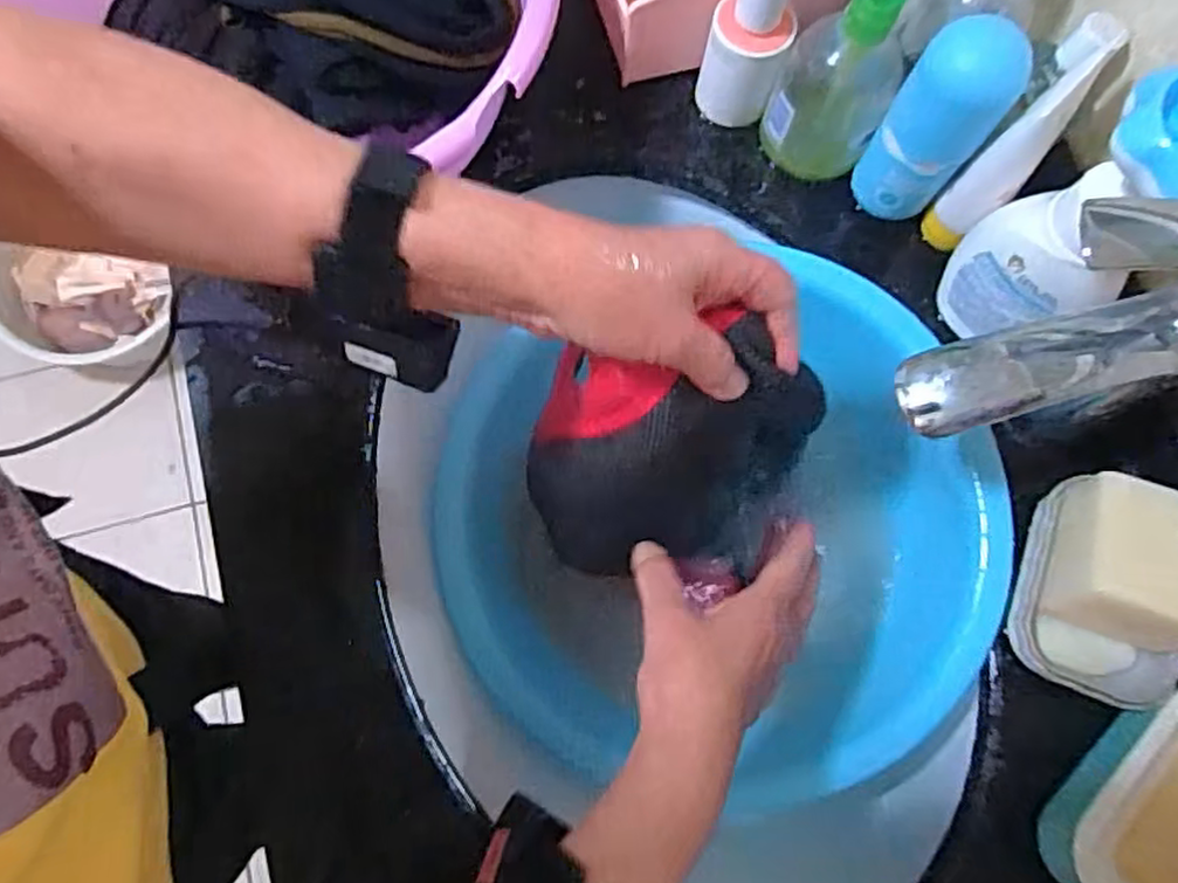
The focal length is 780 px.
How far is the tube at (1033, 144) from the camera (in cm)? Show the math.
Edges: (1117, 21), (935, 249)
True span ~ 16.8 cm
Span in the image = sqrt((1117 - 935)**2 + (249 - 21)**2) = 292 px
Depth = focal length * true span / span in the image = 780 * 16.8 / 292 = 44.9 cm
